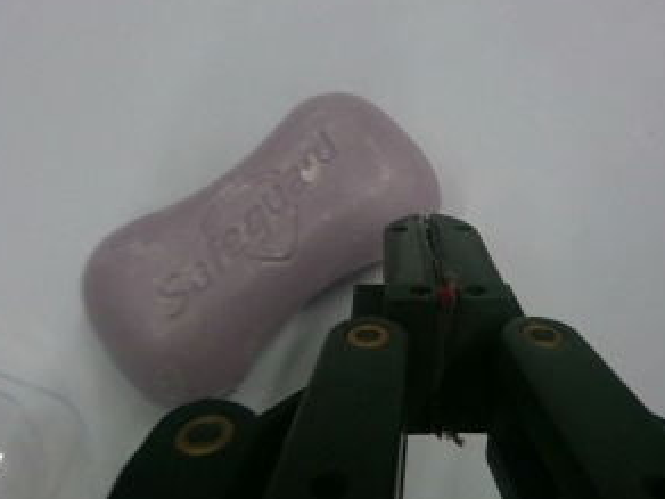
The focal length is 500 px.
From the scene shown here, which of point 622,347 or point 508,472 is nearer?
point 508,472

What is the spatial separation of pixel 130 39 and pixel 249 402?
0.13 meters

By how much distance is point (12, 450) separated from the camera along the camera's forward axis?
0.468 feet

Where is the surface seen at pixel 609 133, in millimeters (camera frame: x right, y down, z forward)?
(92, -39, 155)

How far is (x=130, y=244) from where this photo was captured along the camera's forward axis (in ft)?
0.41

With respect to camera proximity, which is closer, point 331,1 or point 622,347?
point 622,347

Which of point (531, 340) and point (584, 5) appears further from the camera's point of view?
point (584, 5)

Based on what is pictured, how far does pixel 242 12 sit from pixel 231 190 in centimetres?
9.0

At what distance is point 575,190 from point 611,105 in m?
0.04

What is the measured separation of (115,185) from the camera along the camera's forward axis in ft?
0.54

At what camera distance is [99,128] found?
17.1cm

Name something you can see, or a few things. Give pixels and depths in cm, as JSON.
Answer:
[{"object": "purple soap bar", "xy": [263, 242], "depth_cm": 12.1}]

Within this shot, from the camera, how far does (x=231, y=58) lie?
0.17m

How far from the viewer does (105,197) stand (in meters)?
0.16

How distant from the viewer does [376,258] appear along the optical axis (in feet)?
0.42

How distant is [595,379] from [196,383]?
89mm

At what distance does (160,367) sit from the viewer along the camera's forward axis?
11.8cm

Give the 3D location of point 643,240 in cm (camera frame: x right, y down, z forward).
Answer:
(9.6, -0.3, 14.3)
